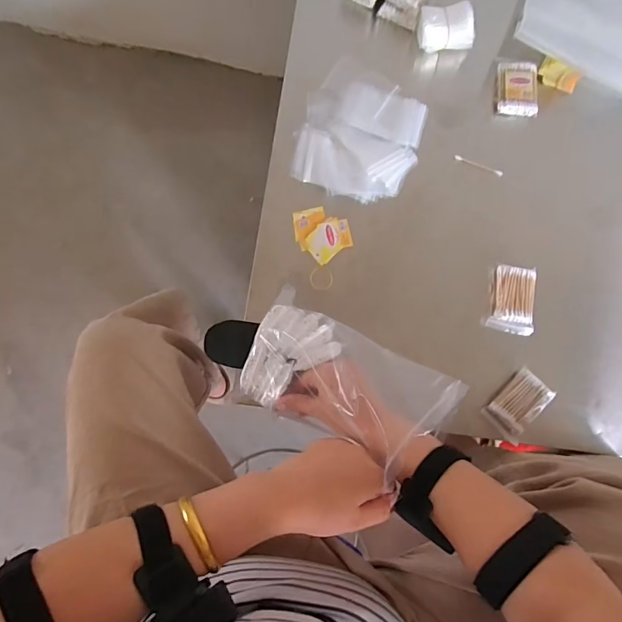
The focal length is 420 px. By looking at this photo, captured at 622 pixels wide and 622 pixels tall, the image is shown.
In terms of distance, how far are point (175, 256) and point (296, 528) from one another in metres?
0.82

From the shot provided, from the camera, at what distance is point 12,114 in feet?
3.40

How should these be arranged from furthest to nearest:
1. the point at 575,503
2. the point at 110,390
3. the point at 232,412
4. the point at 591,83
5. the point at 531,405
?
1. the point at 232,412
2. the point at 591,83
3. the point at 531,405
4. the point at 110,390
5. the point at 575,503

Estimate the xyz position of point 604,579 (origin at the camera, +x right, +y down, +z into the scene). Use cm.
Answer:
(20.7, 18.9, 29.1)

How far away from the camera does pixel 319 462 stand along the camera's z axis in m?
0.37

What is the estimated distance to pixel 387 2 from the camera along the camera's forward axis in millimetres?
606

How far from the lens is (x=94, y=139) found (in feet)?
3.47

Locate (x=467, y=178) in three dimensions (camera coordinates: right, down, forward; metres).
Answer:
(0.220, -0.186, 0.597)

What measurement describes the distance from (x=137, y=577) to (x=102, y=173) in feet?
3.28

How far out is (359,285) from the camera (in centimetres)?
58.9

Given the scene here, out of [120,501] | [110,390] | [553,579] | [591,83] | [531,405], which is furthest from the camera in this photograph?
[591,83]

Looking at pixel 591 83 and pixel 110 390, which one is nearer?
pixel 110 390

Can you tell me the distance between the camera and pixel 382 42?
642mm

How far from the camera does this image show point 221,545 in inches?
12.30

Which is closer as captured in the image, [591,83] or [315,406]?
[315,406]

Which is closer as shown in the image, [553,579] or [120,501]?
[553,579]

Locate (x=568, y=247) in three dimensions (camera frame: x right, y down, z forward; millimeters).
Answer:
(403, -99, 661)

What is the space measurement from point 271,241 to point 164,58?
0.78 meters

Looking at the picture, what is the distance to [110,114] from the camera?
1.06m

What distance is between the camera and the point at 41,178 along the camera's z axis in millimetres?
1030

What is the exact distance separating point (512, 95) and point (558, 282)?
0.944ft

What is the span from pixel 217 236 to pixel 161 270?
0.16 metres

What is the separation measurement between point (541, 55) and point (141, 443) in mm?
747
